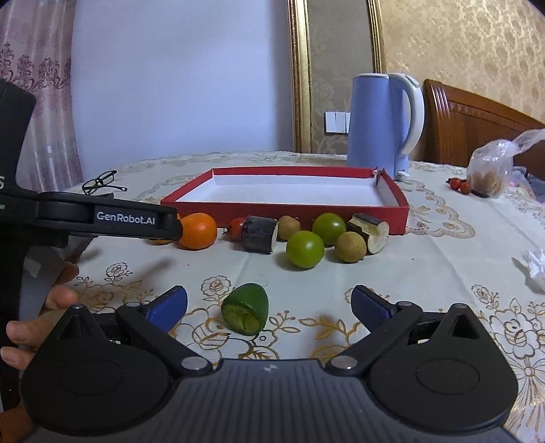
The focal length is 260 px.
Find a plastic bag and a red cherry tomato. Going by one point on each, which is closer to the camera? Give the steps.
Plastic bag: pixel (481, 180), depth ≈ 37.6 cm
Red cherry tomato: pixel (233, 231), depth ≈ 27.4 cm
Comparison: 27.4 < 37.6
Closer to the camera: red cherry tomato
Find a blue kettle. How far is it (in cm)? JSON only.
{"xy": [381, 140], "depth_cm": 47.4}
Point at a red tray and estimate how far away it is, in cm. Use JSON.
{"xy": [303, 193], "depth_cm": 41.7}
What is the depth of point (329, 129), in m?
1.004
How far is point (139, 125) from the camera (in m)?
1.100
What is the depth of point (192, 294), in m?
0.201
